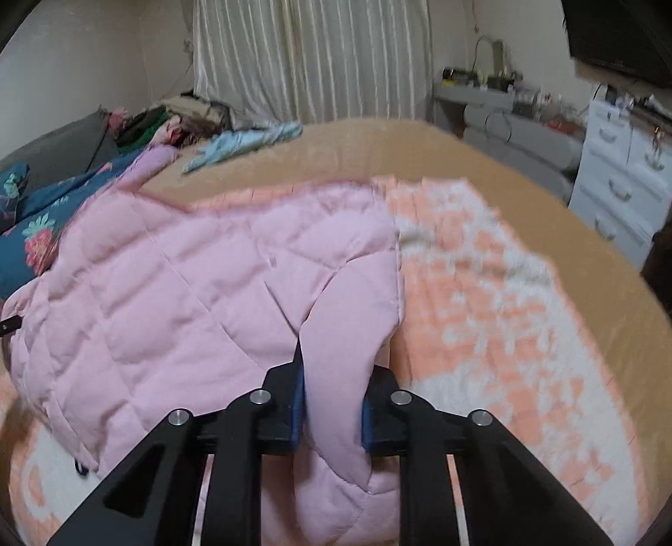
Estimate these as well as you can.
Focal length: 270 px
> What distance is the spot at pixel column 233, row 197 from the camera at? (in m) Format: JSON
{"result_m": 0.508}
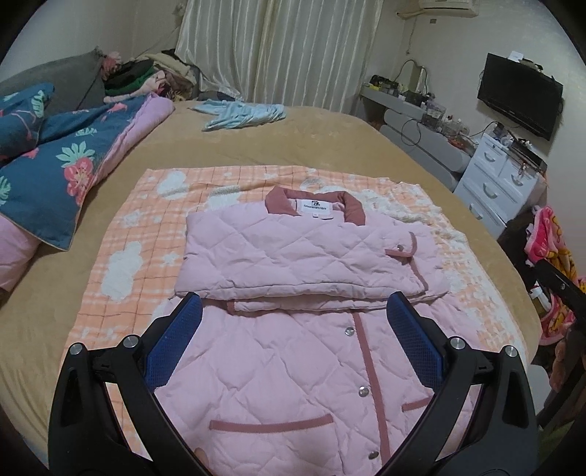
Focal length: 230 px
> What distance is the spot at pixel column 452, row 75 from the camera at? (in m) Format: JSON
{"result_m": 1.397}
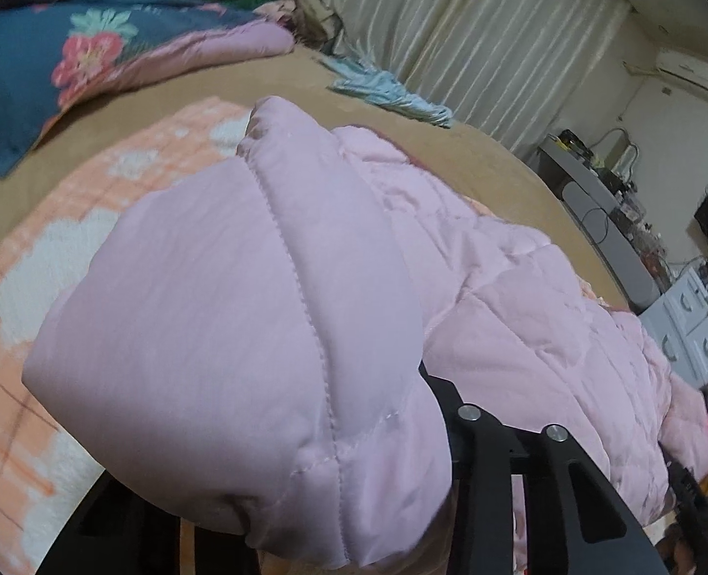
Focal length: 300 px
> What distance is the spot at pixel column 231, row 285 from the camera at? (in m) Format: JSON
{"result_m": 0.061}
